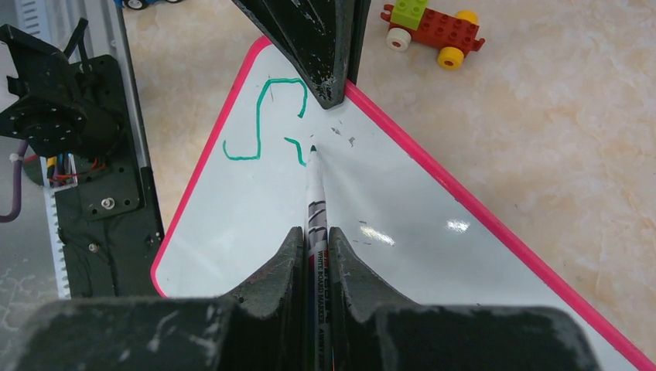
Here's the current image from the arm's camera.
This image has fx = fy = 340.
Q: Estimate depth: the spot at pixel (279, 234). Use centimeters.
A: 22.4 centimeters
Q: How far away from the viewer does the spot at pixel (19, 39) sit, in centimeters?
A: 27.0 centimeters
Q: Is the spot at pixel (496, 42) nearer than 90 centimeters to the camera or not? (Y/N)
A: Y
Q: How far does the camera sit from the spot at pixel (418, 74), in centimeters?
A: 39.5 centimeters
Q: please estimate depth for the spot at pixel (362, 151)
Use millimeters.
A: 174 millimeters
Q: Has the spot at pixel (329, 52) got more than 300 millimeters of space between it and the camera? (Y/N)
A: N
